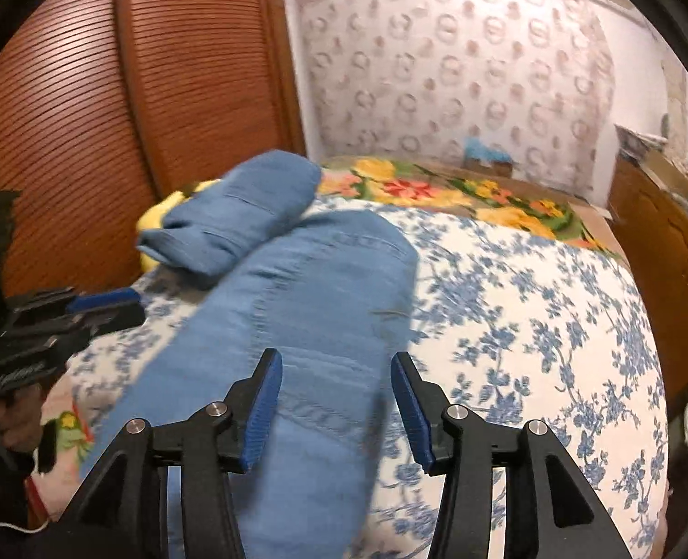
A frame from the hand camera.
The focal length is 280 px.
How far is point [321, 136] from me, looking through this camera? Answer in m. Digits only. 2.140
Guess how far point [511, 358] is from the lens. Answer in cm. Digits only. 20.4
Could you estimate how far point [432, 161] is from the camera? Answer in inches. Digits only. 74.5
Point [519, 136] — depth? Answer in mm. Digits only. 1468
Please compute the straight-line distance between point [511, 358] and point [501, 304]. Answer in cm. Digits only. 6.5
